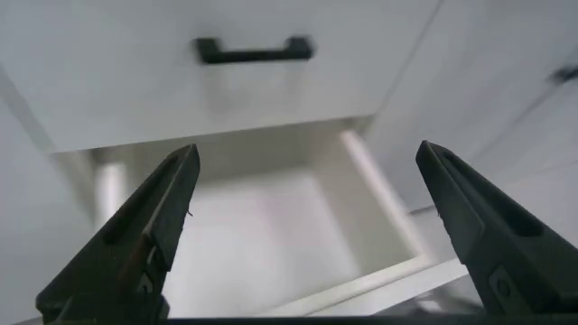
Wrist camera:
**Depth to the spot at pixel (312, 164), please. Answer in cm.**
Approximately 52.6 cm

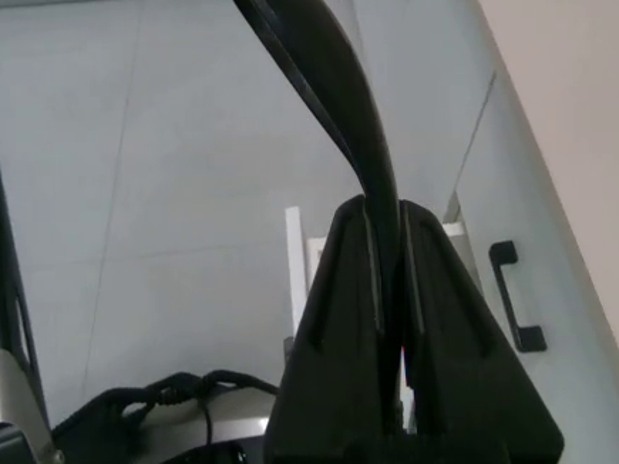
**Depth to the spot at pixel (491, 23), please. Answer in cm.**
Approximately 38.8 cm

